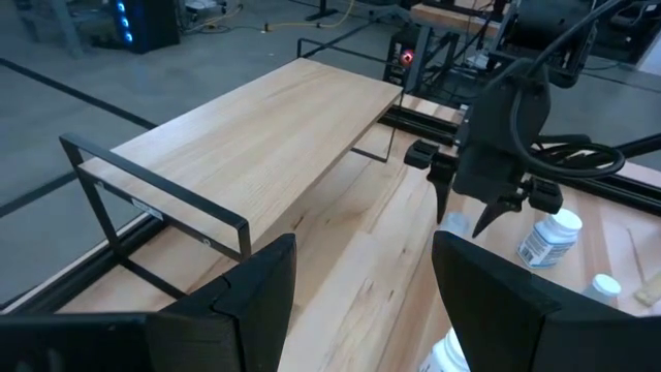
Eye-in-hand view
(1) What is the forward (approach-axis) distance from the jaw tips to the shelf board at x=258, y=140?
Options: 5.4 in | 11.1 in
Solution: 11.1 in
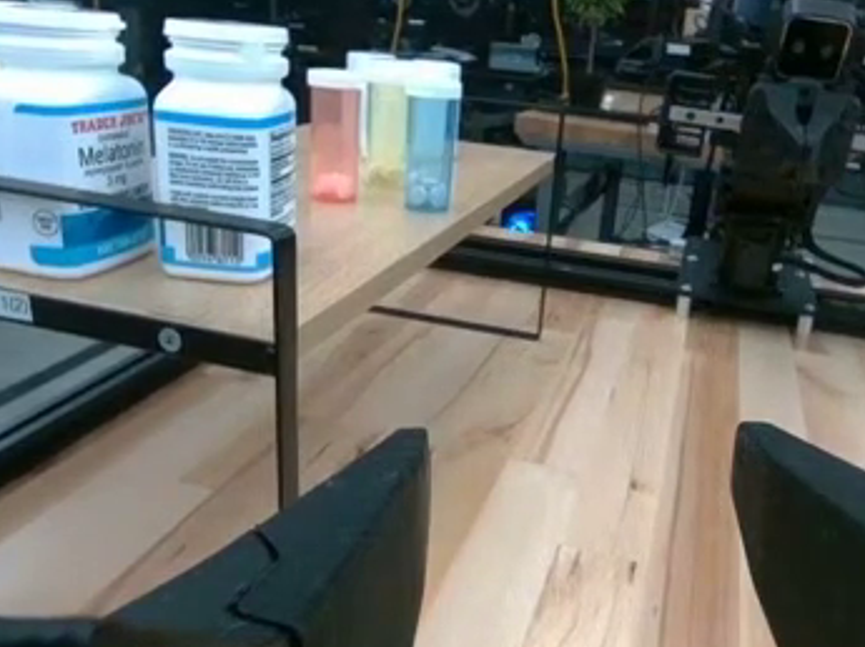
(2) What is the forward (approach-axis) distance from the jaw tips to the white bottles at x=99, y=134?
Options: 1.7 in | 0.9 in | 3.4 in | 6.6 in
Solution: 6.6 in
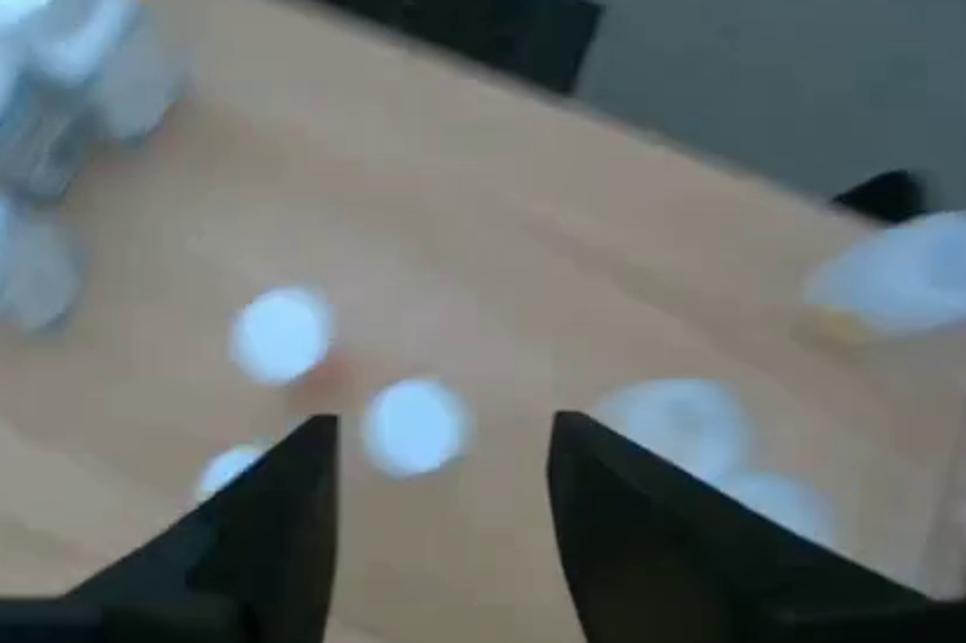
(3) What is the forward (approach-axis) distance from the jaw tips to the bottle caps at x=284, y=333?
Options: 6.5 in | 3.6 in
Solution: 6.5 in
